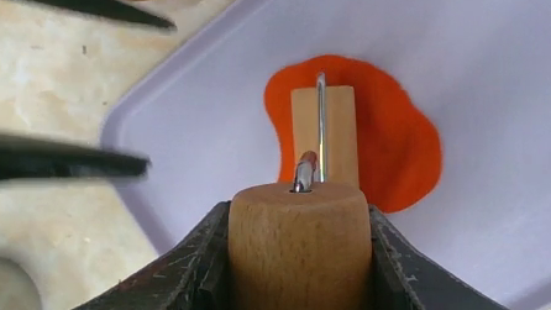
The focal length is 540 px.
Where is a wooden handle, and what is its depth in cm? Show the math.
Position in the image: (298, 232)
Edge pixels: (232, 307), (371, 306)
Size in pixels = √((371 − 232)² + (307 − 306)²) = 139 px
Real size ≈ 2.8 cm
Distance = focal length × real size ÷ size in pixels = 540 × 2.8 ÷ 139 = 10.9 cm
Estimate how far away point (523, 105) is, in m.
0.267
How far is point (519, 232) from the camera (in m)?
0.275
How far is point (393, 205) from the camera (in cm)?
28.7
